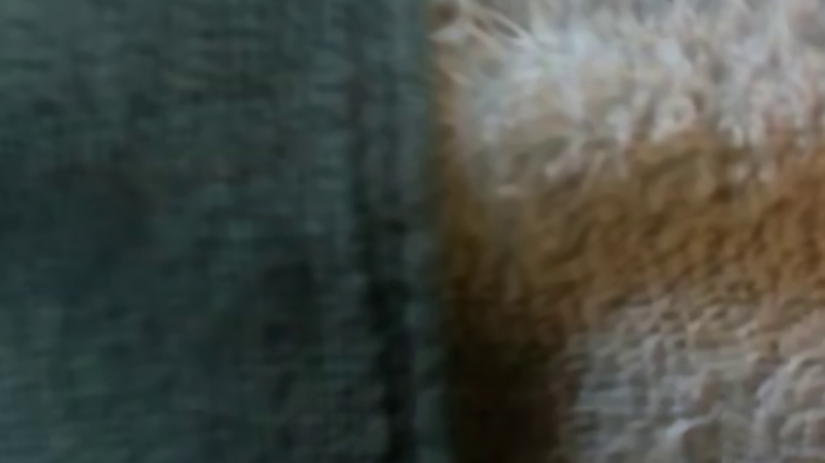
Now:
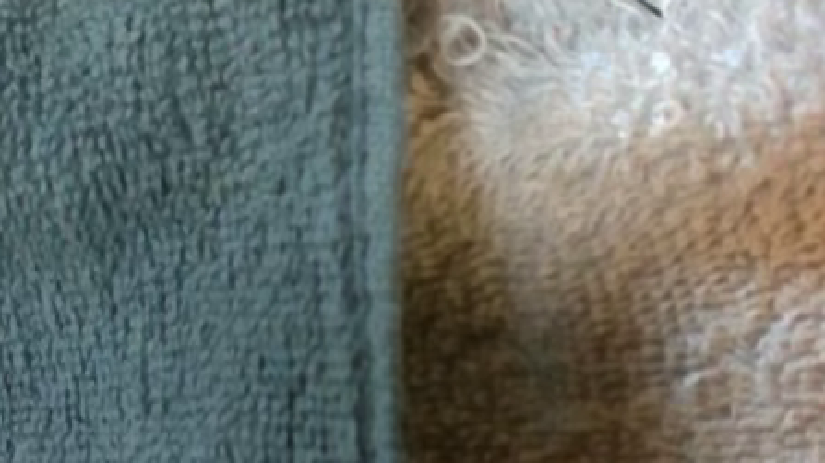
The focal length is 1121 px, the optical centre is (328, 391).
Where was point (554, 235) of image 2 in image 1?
[526, 253]
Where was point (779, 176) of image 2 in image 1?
[799, 195]
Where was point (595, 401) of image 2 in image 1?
[563, 447]
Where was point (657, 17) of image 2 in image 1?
out of view
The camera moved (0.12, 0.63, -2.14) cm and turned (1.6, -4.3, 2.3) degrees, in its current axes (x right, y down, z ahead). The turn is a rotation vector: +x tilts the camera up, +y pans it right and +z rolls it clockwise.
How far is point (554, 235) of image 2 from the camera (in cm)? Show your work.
Match in image 1: (526, 253)
Lens distortion: small
Without the rotation = (526, 253) rotated by (-1.6, 4.3, -2.3) degrees = (608, 273)
Parallax in x = 608 - 554 = 54 px
Pixels from centre = 608 - 328 = 280 px
Depth = (focal length * move right - pixels from centre * move ahead) / parallax = (1121 * 0.12 - 280 * (-2.14)) / 54 = (134.52 - (-599.2)) / 54 = 733.72 / 54 = 13.6 cm
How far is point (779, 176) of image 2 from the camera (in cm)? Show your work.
Match in image 1: (799, 195)
Lens distortion: small
Without the rotation = (799, 195) rotated by (-1.6, 4.3, -2.3) degrees = (891, 200)
Parallax in x = 891 - 779 = 112 px
Pixels from centre = 891 - 328 = 563 px
Depth = (focal length * move right - pixels from centre * move ahead) / parallax = (1121 * 0.12 - 563 * (-2.14)) / 112 = (134.52 - (-1204.82)) / 112 = 1339.34 / 112 = 12.0 cm
